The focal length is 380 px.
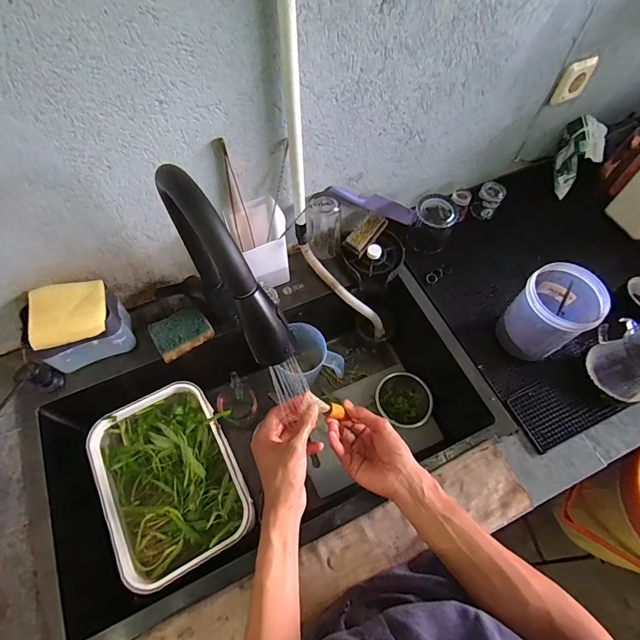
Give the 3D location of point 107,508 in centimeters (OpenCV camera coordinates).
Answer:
(-32.2, 28.6, 58.4)

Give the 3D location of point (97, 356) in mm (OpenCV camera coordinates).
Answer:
(-388, 64, 669)

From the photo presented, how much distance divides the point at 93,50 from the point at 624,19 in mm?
847

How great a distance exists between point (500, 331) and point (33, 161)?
75.4cm

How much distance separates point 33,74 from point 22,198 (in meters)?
0.162

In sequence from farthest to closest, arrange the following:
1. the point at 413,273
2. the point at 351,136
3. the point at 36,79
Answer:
1. the point at 413,273
2. the point at 351,136
3. the point at 36,79

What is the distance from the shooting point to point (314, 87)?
0.528 m

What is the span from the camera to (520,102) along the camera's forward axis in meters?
0.729

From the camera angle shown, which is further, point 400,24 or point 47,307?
point 47,307

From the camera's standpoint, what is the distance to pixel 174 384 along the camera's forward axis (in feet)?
2.247

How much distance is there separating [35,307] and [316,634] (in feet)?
1.922

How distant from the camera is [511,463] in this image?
62.7 cm

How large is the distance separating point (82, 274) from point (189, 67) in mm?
365

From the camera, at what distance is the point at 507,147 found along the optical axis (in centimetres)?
82.1

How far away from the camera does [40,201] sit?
0.489 meters

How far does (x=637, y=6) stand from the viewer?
0.656m

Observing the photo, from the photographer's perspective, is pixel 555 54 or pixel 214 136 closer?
pixel 214 136

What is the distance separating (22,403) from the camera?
0.633 m

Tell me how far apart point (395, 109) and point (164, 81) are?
35.9cm

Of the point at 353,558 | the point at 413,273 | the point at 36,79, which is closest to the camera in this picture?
the point at 36,79

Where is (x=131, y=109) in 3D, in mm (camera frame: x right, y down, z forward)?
(-222, -249, 448)

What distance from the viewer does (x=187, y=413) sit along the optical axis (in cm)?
67.6

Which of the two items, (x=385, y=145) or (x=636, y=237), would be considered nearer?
(x=385, y=145)
